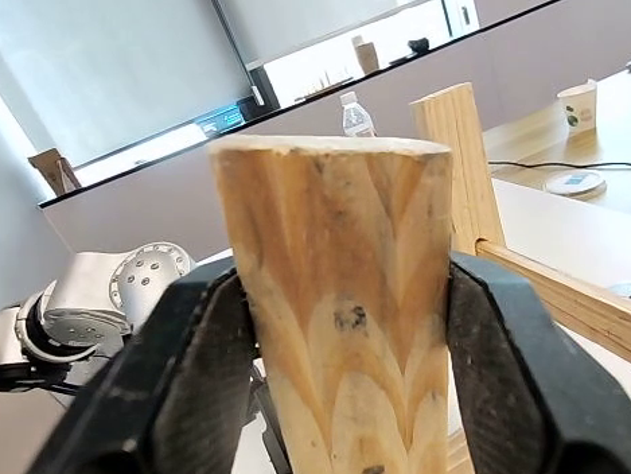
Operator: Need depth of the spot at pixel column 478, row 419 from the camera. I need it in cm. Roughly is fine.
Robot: 7
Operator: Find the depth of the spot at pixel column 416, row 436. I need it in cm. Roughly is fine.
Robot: 9
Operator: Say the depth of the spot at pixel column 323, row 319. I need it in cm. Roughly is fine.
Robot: 8
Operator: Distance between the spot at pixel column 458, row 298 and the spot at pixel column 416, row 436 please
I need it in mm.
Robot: 36
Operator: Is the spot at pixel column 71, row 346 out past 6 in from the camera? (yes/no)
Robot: Yes.
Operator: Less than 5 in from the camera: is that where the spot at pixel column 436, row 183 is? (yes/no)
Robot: Yes.
